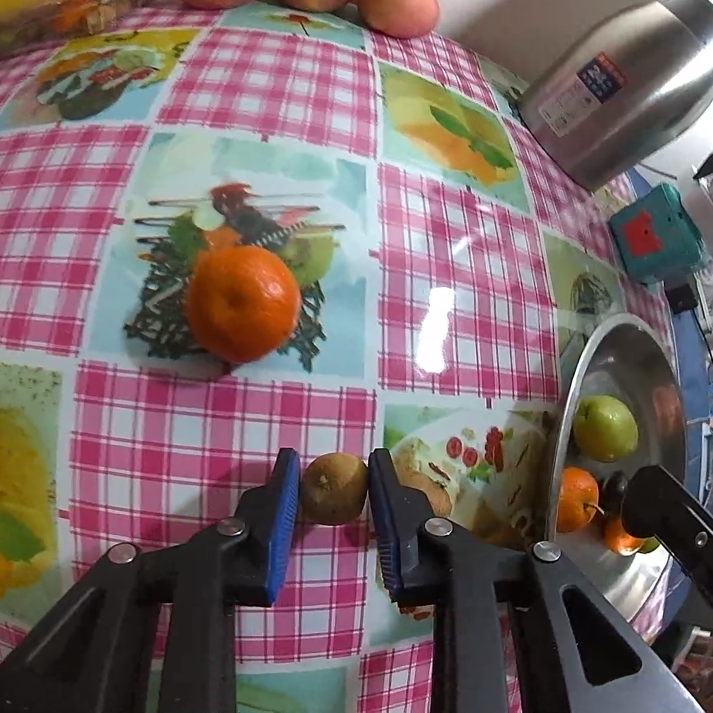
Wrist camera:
**Question:** Relative to the orange at (243,298), is the small brown fruit at (334,486) up or down in the image? Format: JSON
**Answer:** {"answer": "down"}

**Question:** Is the orange at (243,298) under 3.3 inches wide? Format: JSON
**Answer:** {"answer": true}

**Question:** For the orange at (243,298) to end up horizontally centred in the image, which way sideways does it need to move? Format: JSON
**Answer:** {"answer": "right"}

